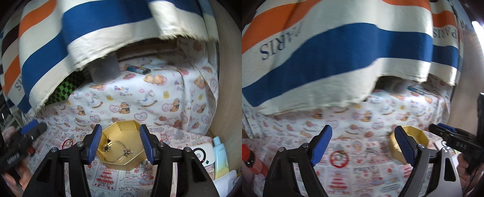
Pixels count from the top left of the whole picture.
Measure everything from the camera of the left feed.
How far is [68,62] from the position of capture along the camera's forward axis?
0.573 feet

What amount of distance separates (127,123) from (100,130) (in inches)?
5.53

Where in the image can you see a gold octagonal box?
[121, 162]

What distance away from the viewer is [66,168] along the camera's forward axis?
17.8 cm

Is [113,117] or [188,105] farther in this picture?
[113,117]

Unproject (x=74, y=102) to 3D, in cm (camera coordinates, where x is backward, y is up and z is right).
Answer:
(-24.1, -0.2, -13.3)

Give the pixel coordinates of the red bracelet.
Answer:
(68, 143)

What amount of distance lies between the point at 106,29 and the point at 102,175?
28.2cm

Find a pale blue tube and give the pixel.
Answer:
(220,156)

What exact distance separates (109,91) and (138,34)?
0.144 metres

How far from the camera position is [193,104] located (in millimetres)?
187

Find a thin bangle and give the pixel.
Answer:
(119, 143)

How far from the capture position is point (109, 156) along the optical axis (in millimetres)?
196

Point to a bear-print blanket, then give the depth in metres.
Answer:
(151,98), 0.194 metres

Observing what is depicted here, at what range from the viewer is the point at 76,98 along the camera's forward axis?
232 mm

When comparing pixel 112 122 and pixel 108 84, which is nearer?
pixel 108 84

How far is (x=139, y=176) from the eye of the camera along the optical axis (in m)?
0.134

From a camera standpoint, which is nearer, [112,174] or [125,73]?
[112,174]

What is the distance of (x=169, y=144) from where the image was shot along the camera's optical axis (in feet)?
0.596

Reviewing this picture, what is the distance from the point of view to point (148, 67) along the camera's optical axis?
20.1 centimetres

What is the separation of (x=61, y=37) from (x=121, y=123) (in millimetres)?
265

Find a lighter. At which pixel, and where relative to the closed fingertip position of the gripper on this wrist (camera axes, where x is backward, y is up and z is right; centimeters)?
[138,69], offset (-7.5, 11.3, 4.0)

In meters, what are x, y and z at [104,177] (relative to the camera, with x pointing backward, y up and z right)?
(-0.151, -0.162, -0.036)
